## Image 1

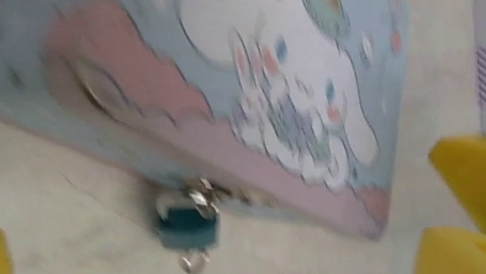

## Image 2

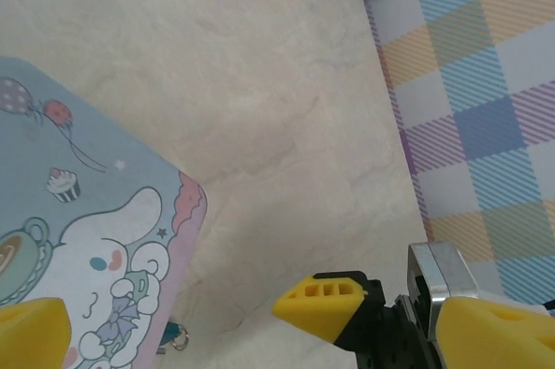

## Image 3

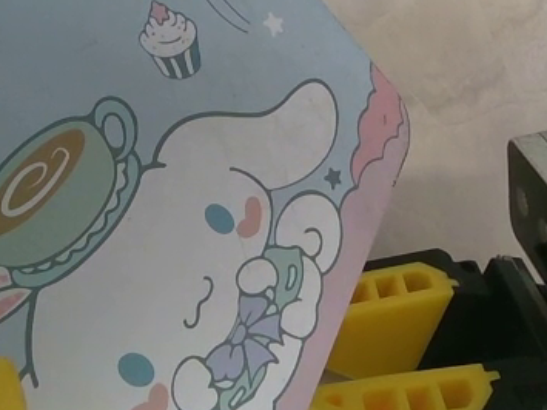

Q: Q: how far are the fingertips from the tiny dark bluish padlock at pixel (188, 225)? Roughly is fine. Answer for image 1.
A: 4 inches
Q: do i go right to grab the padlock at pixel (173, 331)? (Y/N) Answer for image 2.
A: N
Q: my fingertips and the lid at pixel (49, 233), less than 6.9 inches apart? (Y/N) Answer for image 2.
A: Y
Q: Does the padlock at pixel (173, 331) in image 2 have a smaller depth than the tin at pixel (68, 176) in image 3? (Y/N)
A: N
